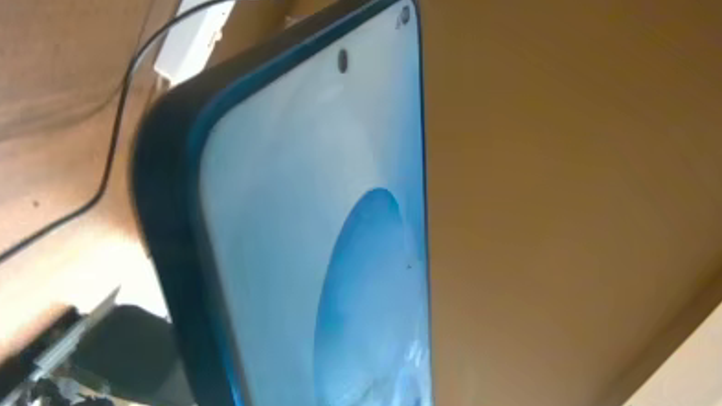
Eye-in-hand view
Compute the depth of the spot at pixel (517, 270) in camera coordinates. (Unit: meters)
0.950 m.

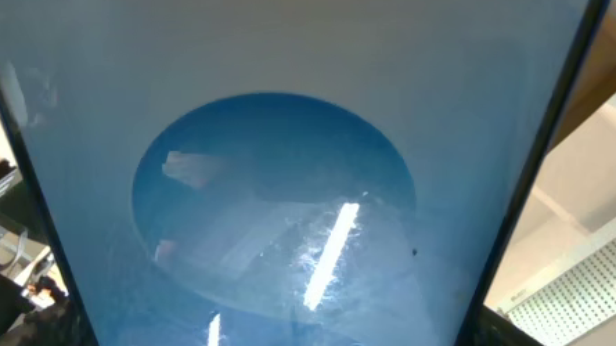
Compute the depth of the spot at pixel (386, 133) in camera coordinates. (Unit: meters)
0.071 m.

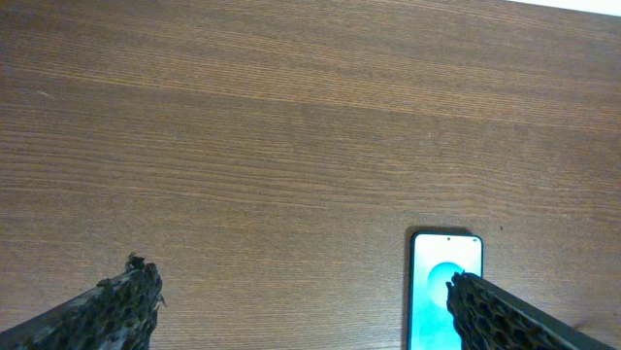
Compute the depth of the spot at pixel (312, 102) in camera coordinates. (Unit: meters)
0.329 m.

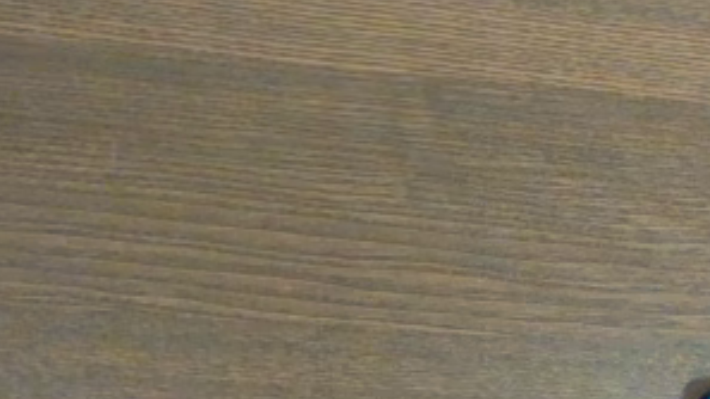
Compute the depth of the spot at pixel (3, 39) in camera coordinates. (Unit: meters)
0.330 m.

